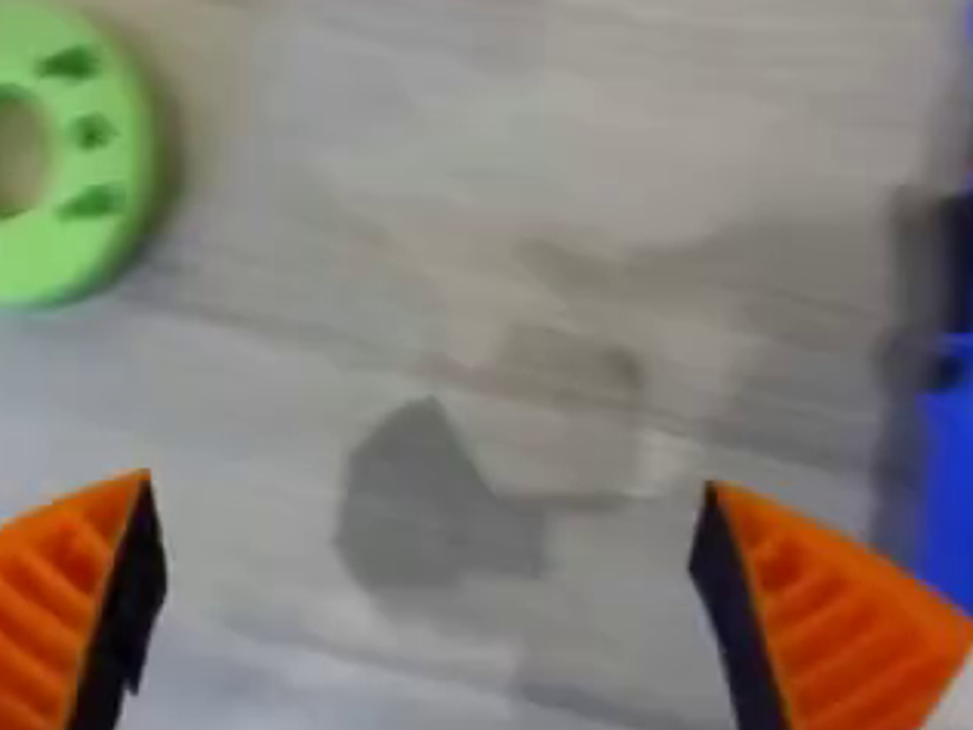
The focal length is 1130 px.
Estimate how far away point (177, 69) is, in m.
0.35
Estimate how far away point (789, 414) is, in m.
0.33
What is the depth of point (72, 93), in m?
0.33
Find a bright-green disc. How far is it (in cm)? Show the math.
Location: (10, 47)
Edge pixels: (7, 1), (7, 303)
Size in the image = 303 - 1 = 302 px
True size ≈ 9.1 cm
Distance = focal length · true size / size in the image = 1130 · 9.1 / 302 = 34.0 cm
